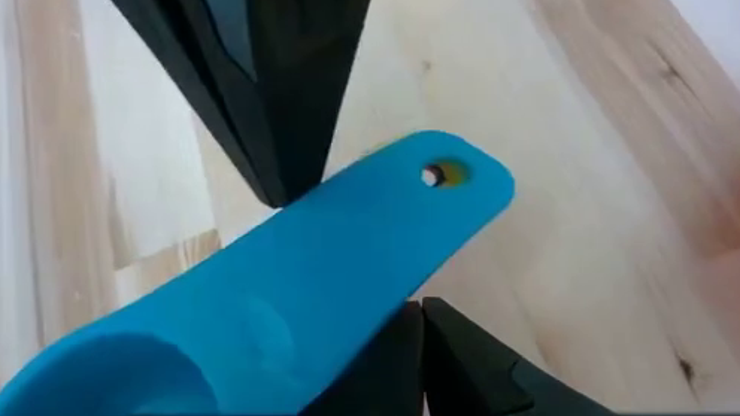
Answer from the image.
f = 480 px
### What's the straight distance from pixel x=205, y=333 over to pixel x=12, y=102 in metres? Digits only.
0.212

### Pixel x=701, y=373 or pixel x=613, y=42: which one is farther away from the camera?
pixel x=613, y=42

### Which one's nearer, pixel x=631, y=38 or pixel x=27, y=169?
pixel x=631, y=38

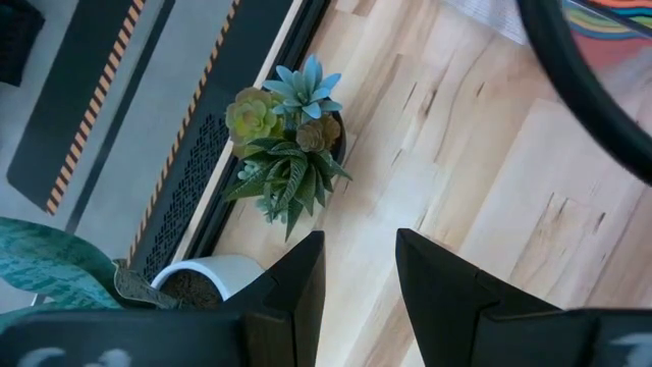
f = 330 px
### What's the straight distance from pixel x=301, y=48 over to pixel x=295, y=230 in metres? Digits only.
0.193

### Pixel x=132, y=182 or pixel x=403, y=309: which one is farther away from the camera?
pixel x=132, y=182

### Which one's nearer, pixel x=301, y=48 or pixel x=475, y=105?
pixel x=475, y=105

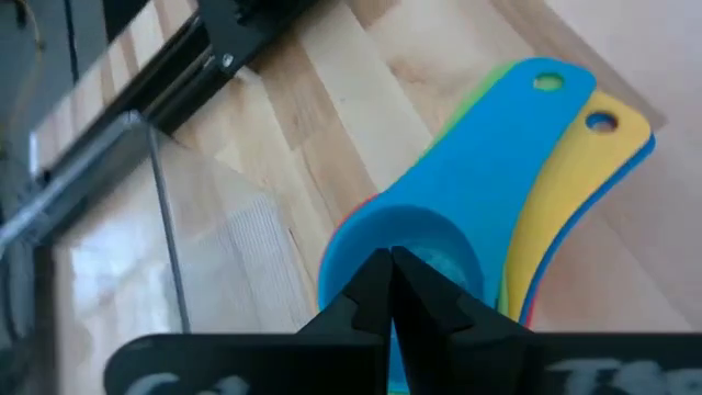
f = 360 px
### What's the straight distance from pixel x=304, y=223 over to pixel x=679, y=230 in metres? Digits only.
0.191

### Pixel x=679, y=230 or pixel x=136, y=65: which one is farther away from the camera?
pixel x=136, y=65

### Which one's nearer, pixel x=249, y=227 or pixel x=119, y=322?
pixel x=249, y=227

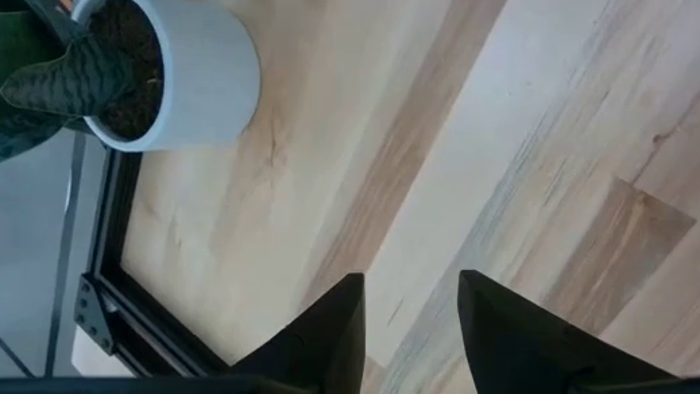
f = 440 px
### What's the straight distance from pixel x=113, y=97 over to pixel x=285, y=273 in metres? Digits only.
0.160

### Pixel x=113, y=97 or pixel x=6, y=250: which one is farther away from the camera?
pixel x=6, y=250

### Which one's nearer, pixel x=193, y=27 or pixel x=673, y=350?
pixel x=673, y=350

